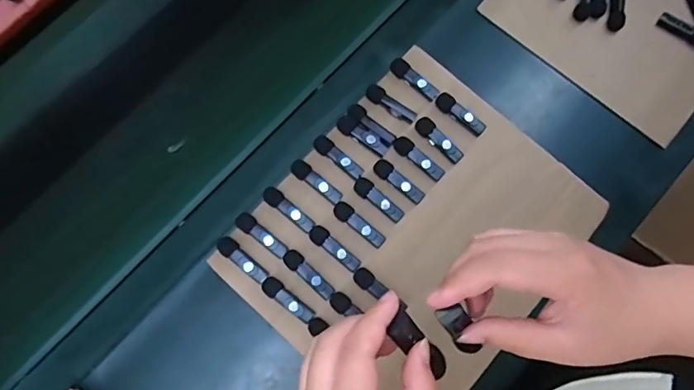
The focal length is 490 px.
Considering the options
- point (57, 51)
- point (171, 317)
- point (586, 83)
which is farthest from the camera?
point (57, 51)

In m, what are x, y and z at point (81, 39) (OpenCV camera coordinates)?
(-0.398, -0.233, 0.733)

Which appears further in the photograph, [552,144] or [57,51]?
[57,51]

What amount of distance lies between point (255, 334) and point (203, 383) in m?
0.08

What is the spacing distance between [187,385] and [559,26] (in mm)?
639

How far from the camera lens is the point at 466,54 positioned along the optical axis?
635 millimetres

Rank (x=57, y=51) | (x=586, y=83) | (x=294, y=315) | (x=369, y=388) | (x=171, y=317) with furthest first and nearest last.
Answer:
(x=57, y=51) > (x=586, y=83) > (x=171, y=317) > (x=294, y=315) > (x=369, y=388)

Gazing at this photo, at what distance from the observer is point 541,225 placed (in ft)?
1.79

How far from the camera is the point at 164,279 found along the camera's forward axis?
56.6cm

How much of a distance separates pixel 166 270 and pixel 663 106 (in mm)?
648

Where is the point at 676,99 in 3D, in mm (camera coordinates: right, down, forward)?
(423, -122, 628)

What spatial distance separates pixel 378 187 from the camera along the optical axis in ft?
1.78

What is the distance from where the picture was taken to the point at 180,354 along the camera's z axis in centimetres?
56.1

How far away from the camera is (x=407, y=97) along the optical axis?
0.57 metres

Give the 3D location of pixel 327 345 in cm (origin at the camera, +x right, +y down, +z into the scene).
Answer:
(-1.0, 8.1, 26.3)

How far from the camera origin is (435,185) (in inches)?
21.46

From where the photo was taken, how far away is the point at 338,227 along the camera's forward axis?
0.53 meters

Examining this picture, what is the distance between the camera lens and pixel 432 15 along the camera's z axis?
0.64 meters

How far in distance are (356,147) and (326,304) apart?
6.90 inches

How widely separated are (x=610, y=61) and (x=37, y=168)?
0.75m

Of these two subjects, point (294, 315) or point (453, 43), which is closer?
point (294, 315)

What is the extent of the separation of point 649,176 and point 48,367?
741mm

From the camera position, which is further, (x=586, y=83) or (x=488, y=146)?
(x=586, y=83)
